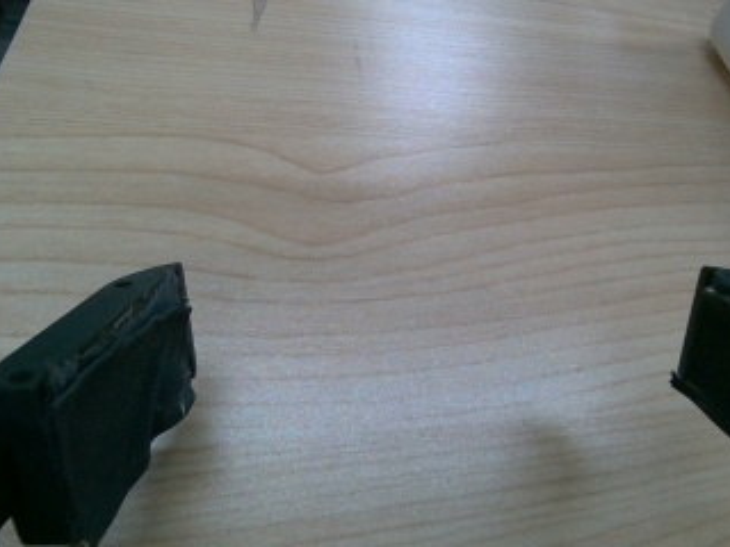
i need the depth for the wooden table at 382,172 -> 139 mm
How long would a straight line from point 195,140 to the wooden table at 382,172 be? -> 52 mm
Which sits further from the lens, point 195,140 or point 418,436? -> point 195,140
Let me know the depth of point 30,115. -> 134 mm
What distance is point 708,470 from the camera at? -> 104 mm
From the camera's point of view, is point 372,49 or point 261,165 farther away? -> point 372,49
